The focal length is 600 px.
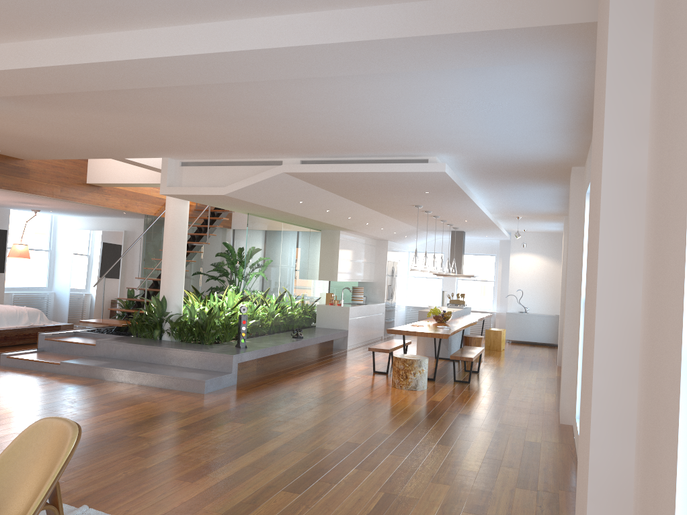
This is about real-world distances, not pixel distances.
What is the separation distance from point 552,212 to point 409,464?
702 centimetres

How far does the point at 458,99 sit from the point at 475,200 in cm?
427

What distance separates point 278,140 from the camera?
5.81m

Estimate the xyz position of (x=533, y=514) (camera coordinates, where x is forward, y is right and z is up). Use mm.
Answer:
(3742, 1192, -1614)

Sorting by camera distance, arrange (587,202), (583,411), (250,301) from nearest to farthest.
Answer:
1. (583,411)
2. (587,202)
3. (250,301)

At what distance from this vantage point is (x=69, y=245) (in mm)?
13095

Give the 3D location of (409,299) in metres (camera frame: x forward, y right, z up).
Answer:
(16.30, 1.79, -1.15)

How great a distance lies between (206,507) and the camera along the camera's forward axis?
3.56 meters

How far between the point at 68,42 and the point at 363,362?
720cm

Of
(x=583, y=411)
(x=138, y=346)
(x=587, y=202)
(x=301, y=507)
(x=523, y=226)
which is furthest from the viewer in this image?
(x=523, y=226)

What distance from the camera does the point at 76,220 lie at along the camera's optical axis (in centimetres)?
1305

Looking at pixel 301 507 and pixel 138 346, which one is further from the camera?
pixel 138 346

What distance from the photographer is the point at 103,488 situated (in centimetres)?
378

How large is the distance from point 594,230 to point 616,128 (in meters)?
0.39

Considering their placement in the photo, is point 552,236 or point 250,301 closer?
point 250,301

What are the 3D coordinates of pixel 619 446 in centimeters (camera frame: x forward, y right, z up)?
(179, 83, -57)

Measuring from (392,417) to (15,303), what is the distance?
950 centimetres

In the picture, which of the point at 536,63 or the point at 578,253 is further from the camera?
the point at 578,253

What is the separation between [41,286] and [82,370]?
6.64 meters

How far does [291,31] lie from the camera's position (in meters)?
3.15

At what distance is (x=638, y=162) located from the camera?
1811 mm

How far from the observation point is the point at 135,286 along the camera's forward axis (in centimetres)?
1247

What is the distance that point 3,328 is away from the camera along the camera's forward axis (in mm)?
9337
